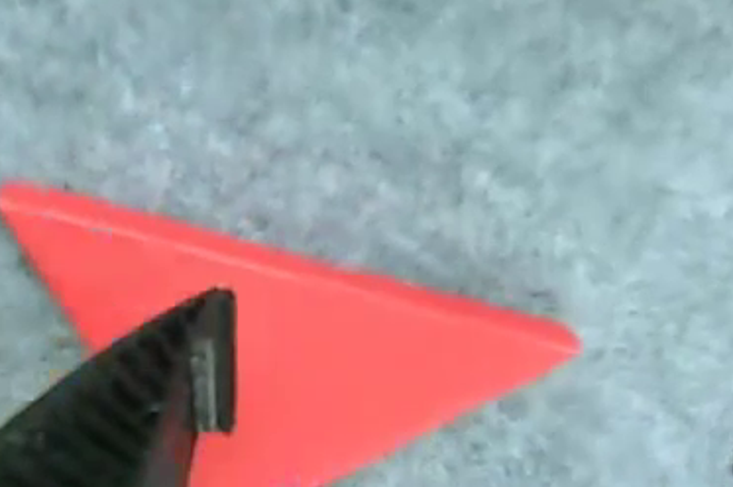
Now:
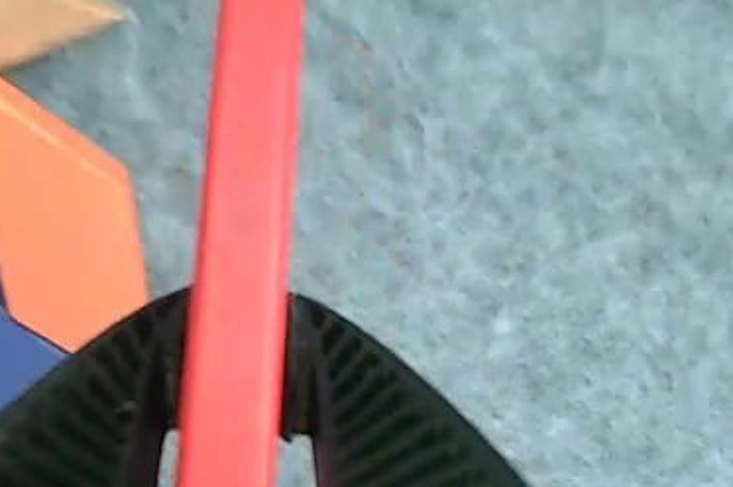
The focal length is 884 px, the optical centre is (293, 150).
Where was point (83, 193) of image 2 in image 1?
out of view
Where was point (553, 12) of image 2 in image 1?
[211, 67]
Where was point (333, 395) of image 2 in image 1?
on the gripper
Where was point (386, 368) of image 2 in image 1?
on the gripper
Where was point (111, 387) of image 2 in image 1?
on the gripper
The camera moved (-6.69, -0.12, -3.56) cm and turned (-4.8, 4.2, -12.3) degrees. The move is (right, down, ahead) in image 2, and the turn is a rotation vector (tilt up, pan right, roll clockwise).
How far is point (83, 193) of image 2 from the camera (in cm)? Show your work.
Same point in image 1: out of view, so can't triangulate
Estimated depth ≈ 15.7 cm
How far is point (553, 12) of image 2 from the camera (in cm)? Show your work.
Same point in image 1: (211, 67)
Lens distortion: small
Without the rotation = (211, 67) rotated by (4.8, -4.2, 12.3) degrees = (172, -32)
Disparity in x = 172 - 553 = -381 px
Pixels from centre = 172 - 293 = -121 px
Depth = (focal length × move right - pixels from centre × move ahead) / disparity = (884 × (-6.69) - (-121) × (-3.56)) / (-381) = (-5913.96 - 430.76) / (-381) = -6344.72 / (-381) = 16.7 cm
